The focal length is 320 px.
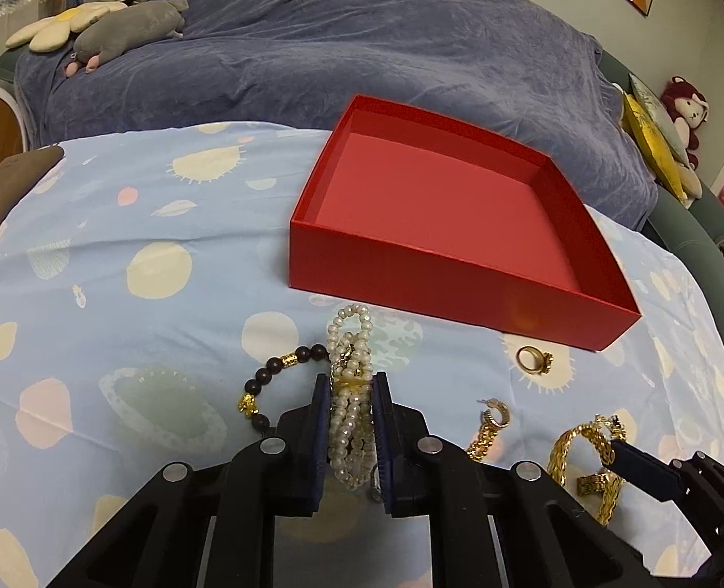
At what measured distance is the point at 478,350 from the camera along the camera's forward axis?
0.181 meters

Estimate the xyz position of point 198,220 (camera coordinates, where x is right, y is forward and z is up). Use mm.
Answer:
(-114, 200, 53)

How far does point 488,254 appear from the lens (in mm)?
242

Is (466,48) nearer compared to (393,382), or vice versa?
(393,382)

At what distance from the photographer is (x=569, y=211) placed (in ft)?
0.877

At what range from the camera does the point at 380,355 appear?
16.6 cm

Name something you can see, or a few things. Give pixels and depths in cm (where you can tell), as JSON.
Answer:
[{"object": "empty red box", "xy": [461, 263], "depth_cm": 15.4}, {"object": "blue bedspread", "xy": [301, 51], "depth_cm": 63.1}, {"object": "pearl bracelet", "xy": [350, 336]}, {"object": "dark bead bracelet", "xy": [270, 372]}]

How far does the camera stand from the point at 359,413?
11.3 cm

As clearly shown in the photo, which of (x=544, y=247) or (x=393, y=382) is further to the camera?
(x=544, y=247)

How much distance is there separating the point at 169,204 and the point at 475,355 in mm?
238

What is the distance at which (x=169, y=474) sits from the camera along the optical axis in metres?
0.060

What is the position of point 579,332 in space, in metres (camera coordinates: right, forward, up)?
(0.151, 0.185, -0.025)

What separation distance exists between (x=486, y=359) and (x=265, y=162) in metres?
0.238

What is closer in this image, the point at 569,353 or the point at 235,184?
the point at 569,353

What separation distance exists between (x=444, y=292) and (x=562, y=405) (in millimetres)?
111

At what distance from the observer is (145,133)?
0.276 meters

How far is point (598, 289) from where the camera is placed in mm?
221

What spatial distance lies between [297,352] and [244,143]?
234mm
